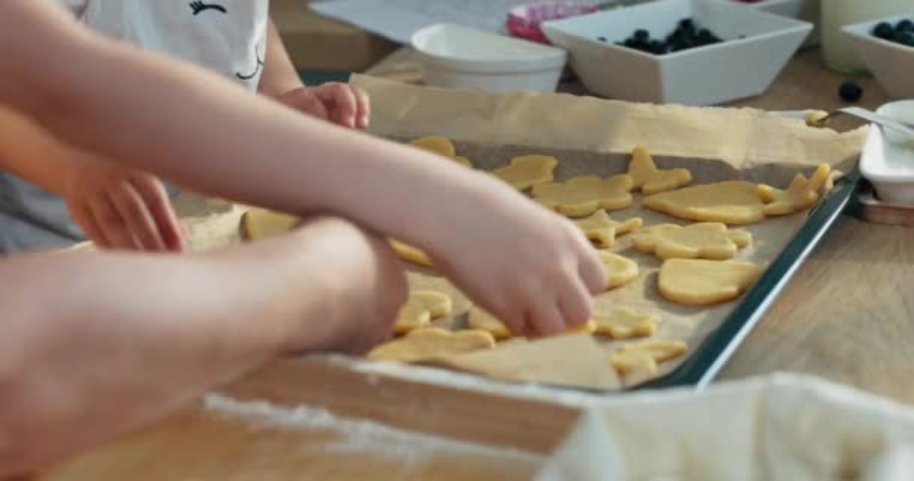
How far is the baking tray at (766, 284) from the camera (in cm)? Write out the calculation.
Opposite edges: (858, 173), (645, 389)
Real size ~ 16.0 cm
Size in pixels = sqrt((858 - 645)**2 + (389 - 173)**2) = 303 px
Focal length ~ 1990 px
Depth = focal length * real size / size in pixels = 1990 * 16.0 / 303 = 105.1 cm
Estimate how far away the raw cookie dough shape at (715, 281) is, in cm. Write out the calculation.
Opposite edges: (657, 277), (756, 279)
Real size ~ 5.6 cm
Size in pixels = sqrt((756 - 657)**2 + (279 - 277)**2) = 99 px
Depth = focal length * real size / size in pixels = 1990 * 5.6 / 99 = 112.6 cm
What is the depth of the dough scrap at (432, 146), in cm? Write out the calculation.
Opposite edges: (410, 141), (456, 156)
Real size ~ 3.1 cm
Size in pixels = sqrt((456 - 410)**2 + (156 - 141)**2) = 48 px
Depth = focal length * real size / size in pixels = 1990 * 3.1 / 48 = 128.5 cm
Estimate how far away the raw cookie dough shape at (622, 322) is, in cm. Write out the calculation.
Opposite edges: (594, 324), (658, 321)
Real size ~ 3.4 cm
Size in pixels = sqrt((658 - 594)**2 + (324 - 321)**2) = 64 px
Depth = focal length * real size / size in pixels = 1990 * 3.4 / 64 = 105.7 cm
